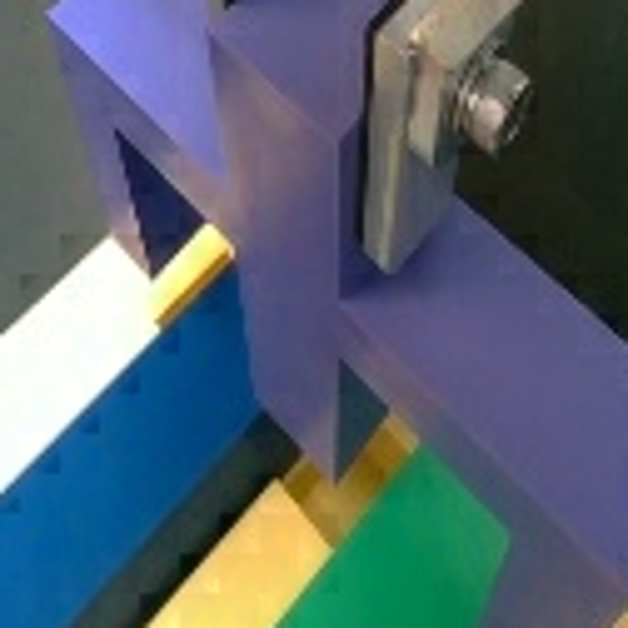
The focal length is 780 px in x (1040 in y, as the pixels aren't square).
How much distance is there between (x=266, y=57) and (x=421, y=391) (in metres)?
0.054

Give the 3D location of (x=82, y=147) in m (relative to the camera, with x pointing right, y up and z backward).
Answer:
(-0.115, 0.062, -0.381)

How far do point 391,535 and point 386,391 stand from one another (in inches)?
2.10

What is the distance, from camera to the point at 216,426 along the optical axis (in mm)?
218

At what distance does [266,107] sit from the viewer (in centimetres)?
13.5

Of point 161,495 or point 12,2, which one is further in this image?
point 12,2

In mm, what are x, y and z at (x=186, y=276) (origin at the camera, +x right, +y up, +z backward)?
(-45, 10, -275)

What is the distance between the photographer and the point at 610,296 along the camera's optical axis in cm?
30.6

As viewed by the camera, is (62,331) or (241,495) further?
(62,331)

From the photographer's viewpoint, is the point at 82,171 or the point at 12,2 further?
the point at 12,2

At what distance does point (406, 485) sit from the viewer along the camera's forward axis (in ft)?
0.675

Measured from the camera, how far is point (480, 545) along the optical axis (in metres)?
0.198

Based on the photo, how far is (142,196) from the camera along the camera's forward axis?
21.7 cm

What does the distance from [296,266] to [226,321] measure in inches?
3.15

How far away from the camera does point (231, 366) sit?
0.744 feet

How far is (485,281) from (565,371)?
0.020 m

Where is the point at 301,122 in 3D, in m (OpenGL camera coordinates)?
(-0.002, 0.024, -0.128)

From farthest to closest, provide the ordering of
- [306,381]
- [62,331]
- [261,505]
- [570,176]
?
[570,176] > [62,331] > [261,505] > [306,381]

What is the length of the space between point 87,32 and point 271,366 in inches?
2.98

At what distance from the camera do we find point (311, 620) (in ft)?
0.625

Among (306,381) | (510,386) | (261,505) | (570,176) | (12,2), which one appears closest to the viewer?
(510,386)

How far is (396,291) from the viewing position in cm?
15.3

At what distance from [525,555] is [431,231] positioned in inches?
1.99
